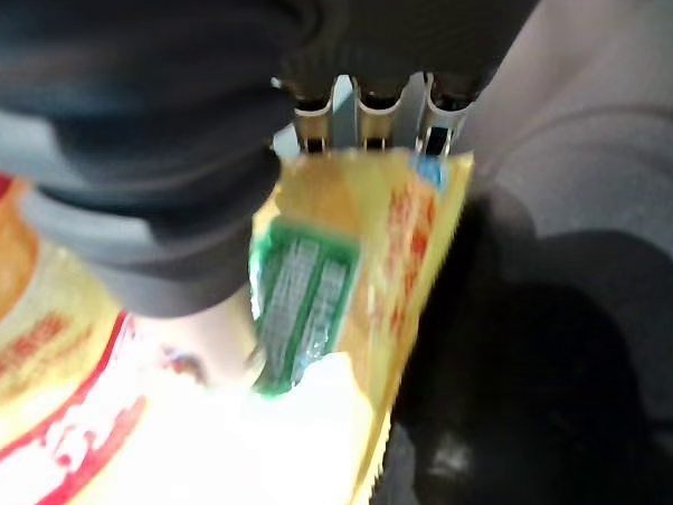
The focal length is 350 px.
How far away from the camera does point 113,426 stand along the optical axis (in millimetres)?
117

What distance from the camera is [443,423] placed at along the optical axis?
0.13 m

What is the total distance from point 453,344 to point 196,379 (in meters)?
0.10

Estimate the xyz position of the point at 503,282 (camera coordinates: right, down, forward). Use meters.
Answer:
(0.068, 0.012, 0.149)

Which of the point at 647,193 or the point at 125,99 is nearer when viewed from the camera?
the point at 125,99

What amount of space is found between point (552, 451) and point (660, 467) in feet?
0.09

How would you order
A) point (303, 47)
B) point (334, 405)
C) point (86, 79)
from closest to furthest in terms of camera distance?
point (86, 79) → point (303, 47) → point (334, 405)

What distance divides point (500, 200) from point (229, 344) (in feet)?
0.45

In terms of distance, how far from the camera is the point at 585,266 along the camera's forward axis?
137 millimetres

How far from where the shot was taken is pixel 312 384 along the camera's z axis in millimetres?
112

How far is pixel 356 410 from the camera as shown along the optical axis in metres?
0.11

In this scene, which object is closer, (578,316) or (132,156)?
(132,156)

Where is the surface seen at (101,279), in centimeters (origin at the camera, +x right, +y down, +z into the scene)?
(-4.6, 0.5, 6.6)

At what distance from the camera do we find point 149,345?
5.08 inches

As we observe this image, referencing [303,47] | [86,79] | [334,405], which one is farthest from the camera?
[334,405]

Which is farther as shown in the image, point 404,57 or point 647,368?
point 647,368

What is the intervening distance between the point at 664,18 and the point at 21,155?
0.807ft

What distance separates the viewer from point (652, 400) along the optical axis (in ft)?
0.36

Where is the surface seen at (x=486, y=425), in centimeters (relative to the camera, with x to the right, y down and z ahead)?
(5.4, 6.2, 12.8)

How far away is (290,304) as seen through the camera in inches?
4.64

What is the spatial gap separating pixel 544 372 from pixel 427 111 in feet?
0.33

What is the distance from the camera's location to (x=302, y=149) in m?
0.14
